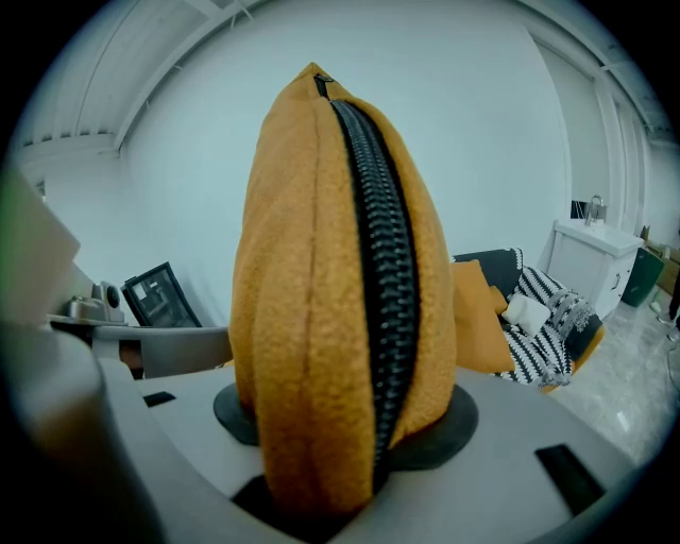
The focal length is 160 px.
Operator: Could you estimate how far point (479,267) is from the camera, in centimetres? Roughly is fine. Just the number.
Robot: 64
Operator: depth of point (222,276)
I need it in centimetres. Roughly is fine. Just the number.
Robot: 108
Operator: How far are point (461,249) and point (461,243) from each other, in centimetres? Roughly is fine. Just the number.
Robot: 3
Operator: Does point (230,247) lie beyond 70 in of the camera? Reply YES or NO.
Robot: NO
